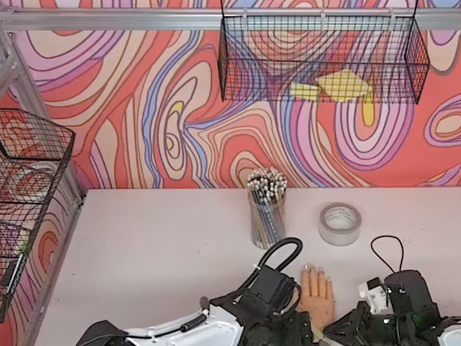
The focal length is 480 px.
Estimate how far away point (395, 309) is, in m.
0.789
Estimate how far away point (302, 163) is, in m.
1.211
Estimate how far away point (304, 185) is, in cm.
125.8
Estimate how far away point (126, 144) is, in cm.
116.3
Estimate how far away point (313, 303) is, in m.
0.992
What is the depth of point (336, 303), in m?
1.021
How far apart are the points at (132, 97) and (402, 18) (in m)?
0.596
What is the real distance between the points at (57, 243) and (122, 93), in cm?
40.8
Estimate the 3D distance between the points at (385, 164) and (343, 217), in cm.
19.0
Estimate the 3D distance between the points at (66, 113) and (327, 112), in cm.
59.6
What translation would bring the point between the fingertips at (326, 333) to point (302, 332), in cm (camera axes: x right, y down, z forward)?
-4.9, -1.6, -7.6
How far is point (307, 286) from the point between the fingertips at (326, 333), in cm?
13.8
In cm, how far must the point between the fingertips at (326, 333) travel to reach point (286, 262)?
17.9
